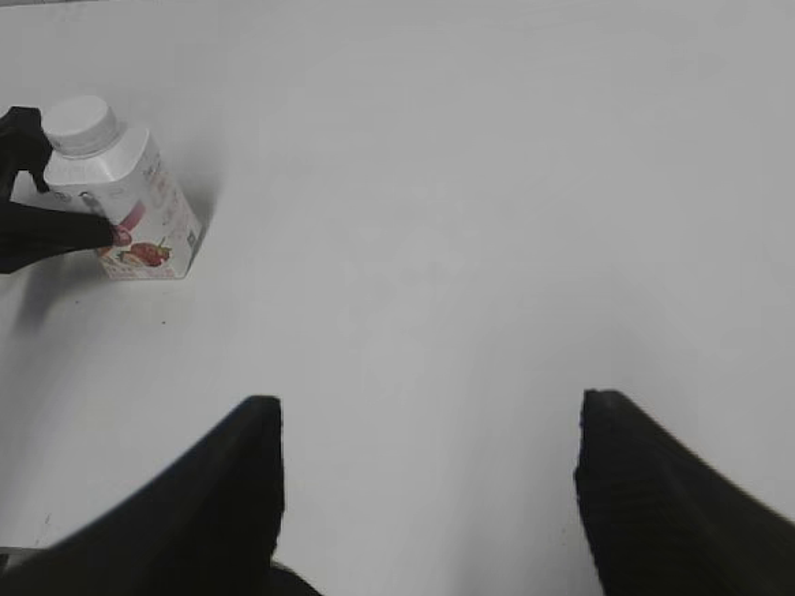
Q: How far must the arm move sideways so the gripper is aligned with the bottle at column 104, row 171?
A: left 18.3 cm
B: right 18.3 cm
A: A
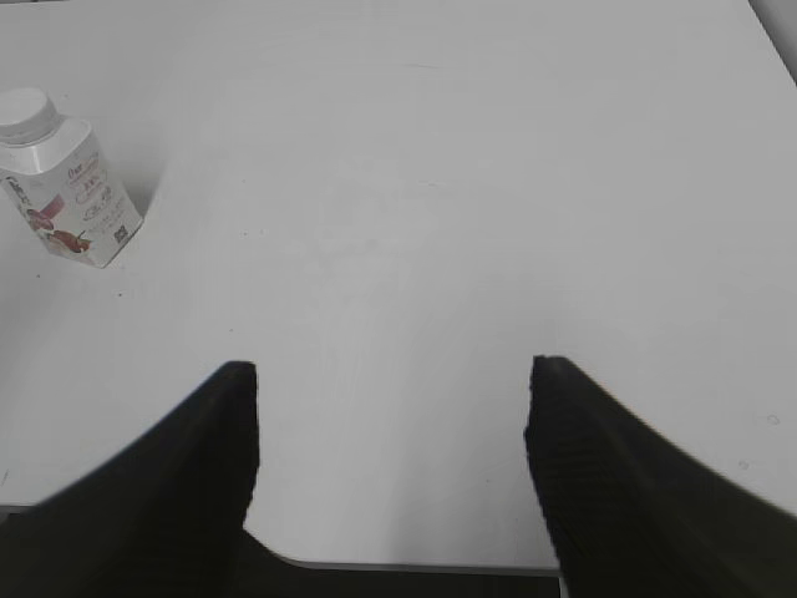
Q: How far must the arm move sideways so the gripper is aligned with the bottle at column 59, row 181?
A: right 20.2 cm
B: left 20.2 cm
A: B
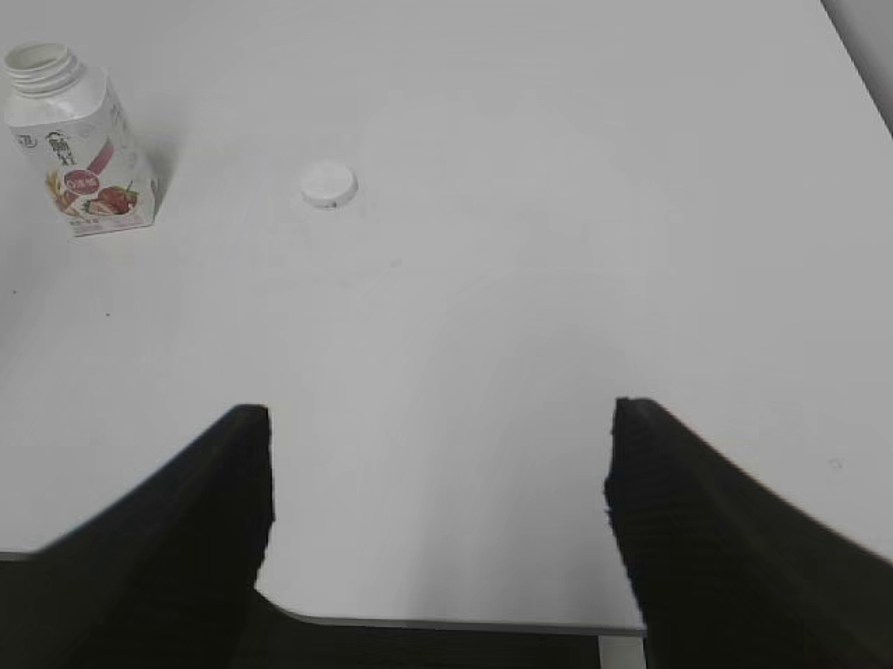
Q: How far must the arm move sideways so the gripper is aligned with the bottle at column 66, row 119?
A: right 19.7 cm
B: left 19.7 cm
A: B
